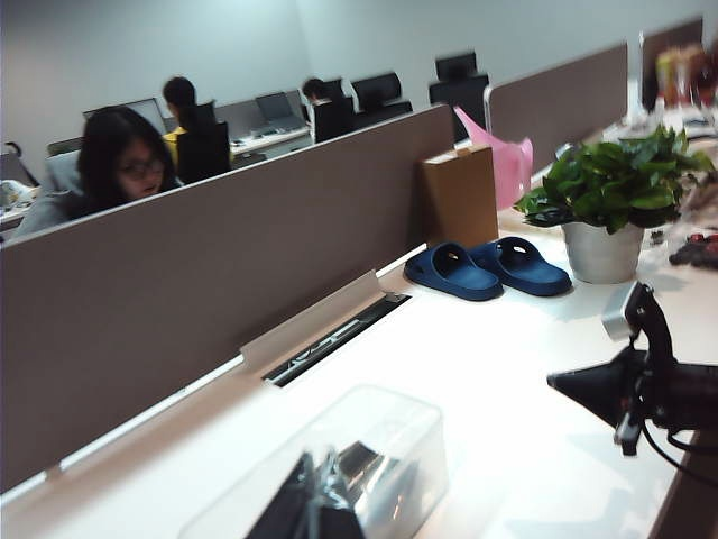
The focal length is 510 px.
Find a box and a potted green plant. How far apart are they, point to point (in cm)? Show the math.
Box: pixel (457, 179), depth ≈ 121.6 cm
Potted green plant: pixel (607, 191), depth ≈ 87.5 cm
Gap across the image ≈ 21.4 cm
Depth gap = 121.6 - 87.5 = 34.1 cm
Total distance = √(gap across the image² + depth gap²) = √(21.4² + 34.1²) = 40.3 cm
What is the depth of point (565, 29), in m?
3.667
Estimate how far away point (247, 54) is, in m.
4.663
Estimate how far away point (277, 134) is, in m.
4.207
